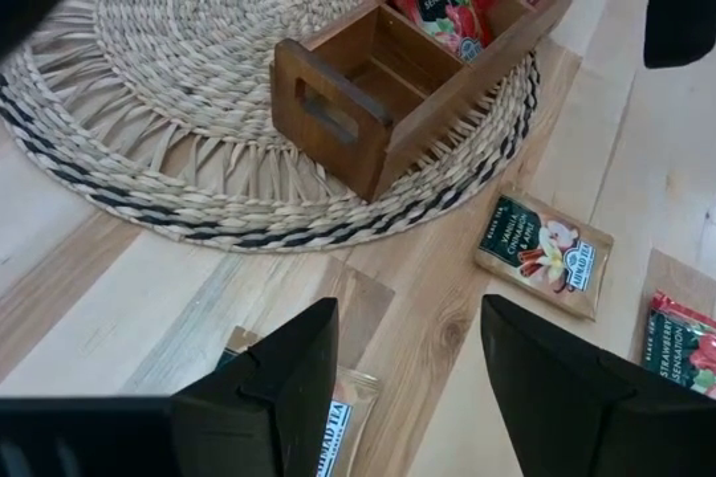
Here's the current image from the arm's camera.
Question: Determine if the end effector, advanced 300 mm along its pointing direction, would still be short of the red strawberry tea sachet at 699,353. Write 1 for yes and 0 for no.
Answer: 0

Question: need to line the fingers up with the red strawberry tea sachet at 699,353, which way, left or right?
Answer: right

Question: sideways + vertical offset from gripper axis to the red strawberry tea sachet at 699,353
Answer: 175 mm right, 86 mm down

